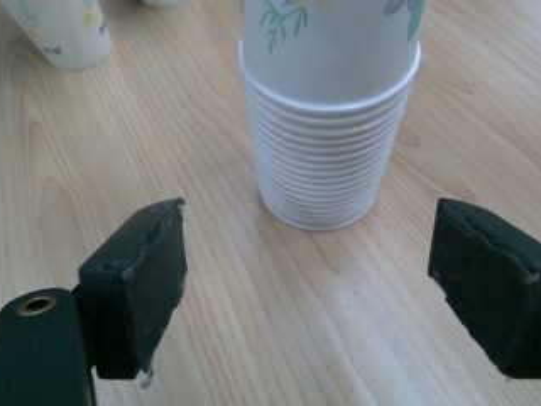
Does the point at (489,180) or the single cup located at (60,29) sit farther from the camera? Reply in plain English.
Looking at the point at (489,180) and the single cup located at (60,29), the one further back is the single cup located at (60,29).
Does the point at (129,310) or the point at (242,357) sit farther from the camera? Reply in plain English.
Looking at the point at (129,310) and the point at (242,357), the one further back is the point at (242,357).
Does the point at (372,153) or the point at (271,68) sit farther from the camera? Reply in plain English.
Looking at the point at (372,153) and the point at (271,68), the one further back is the point at (372,153).
